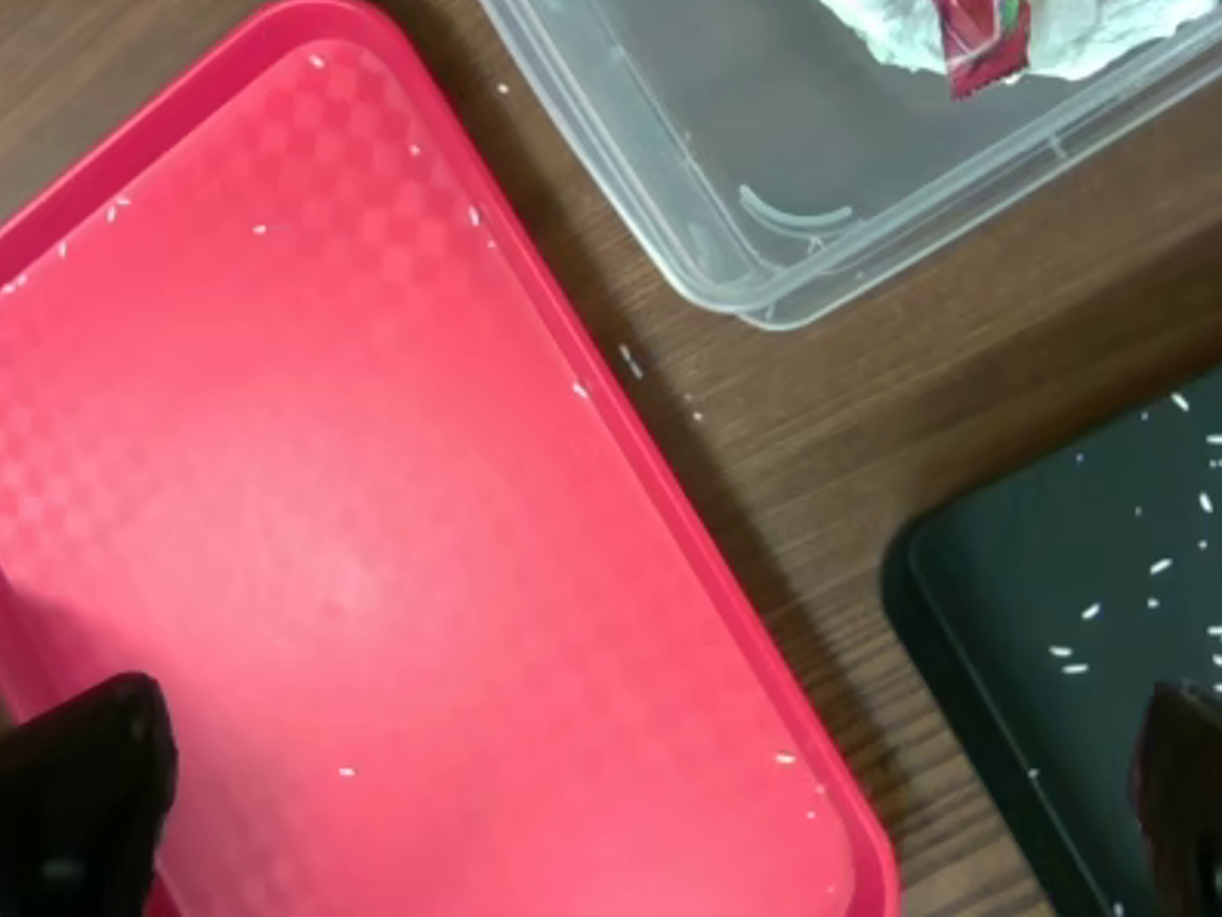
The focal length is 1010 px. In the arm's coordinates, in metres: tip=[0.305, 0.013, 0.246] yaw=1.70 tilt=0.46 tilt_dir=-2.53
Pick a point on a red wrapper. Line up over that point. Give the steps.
Red wrapper: pixel (985, 20)
Spot straight below the gripper: (822, 443)
Error right in the picture ≈ 0.049 m
Error up in the picture ≈ 0.129 m
Picture right, in the arm's axes = (cos(yaw), sin(yaw)) = (cos(1.70), sin(1.70)) = (-0.129, 0.992)
Picture up, in the arm's axes = (-sin(yaw), cos(yaw)) = (-0.992, -0.129)
Move = error right * picture right + error up * picture up = 0.049 * (-0.129, 0.992) + 0.129 * (-0.992, -0.129) = (-0.134, 0.032) m
New position = tip + move = (0.305, 0.013) + (-0.134, 0.032) = (0.171, 0.045) m
Distance to move = sqrt((-0.134)^2 + 0.032^2) = 0.138 m
Already lined up (within 0.02 m)? 0.138 >= 0.02, so no
